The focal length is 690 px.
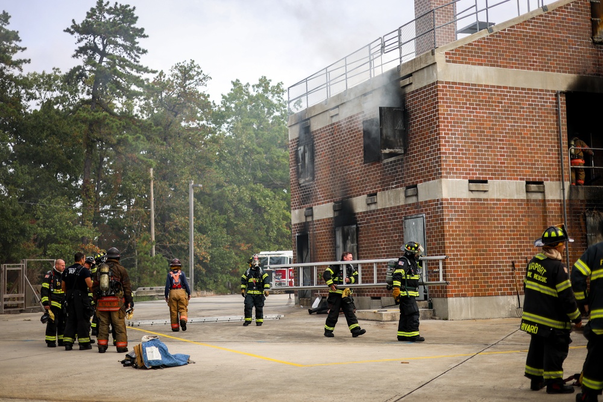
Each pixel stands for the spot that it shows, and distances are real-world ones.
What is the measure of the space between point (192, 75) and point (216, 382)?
5511 centimetres

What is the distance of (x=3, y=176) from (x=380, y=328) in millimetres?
31731

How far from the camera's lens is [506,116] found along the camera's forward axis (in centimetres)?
1906

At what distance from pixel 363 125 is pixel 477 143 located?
449 cm

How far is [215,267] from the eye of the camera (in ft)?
181

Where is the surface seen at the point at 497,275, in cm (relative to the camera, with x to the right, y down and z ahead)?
(522, 198, 1850)

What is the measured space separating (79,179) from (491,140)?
36.2 m

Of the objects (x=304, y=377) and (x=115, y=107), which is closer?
(x=304, y=377)

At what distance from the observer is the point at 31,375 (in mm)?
9906

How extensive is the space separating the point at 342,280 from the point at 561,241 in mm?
8026

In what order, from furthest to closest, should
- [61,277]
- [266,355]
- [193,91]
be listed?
1. [193,91]
2. [61,277]
3. [266,355]

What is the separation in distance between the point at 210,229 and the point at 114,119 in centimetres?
1347

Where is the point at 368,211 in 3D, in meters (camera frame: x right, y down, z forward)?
(2.13, 0.32, 21.94)

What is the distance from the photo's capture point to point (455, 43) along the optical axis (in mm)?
18672

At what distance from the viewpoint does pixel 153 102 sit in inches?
2334

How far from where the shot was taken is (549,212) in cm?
1925

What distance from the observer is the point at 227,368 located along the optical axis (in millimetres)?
10031

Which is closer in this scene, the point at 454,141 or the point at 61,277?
the point at 61,277

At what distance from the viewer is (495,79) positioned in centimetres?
1909

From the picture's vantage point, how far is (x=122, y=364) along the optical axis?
35.1 feet

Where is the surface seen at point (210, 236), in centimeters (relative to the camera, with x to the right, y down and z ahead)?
(-730, 286, 5578)

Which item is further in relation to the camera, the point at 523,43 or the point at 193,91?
the point at 193,91

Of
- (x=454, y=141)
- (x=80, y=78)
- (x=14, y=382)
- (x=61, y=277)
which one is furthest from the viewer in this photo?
(x=80, y=78)
